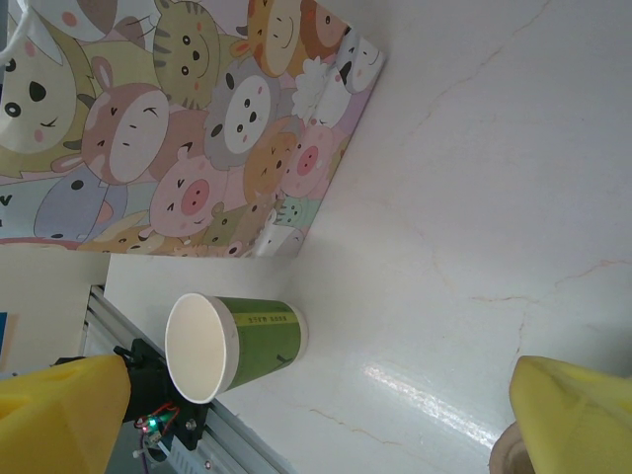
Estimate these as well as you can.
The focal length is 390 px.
Which sideways direction is away from the lidless green cup for the gripper, left or right?
=> right
Retreating from the cartoon-printed paper gift bag located at (183, 128): gripper down or up in the image?
=> down
If the goal is alignment with the cartoon-printed paper gift bag located at (183, 128), is the correct sideways move for the gripper right or left?
=> left
Considering only the image's vertical axis, to reach the lidless green cup, which way does the cartoon-printed paper gift bag located at (183, 128) need to move?
=> down
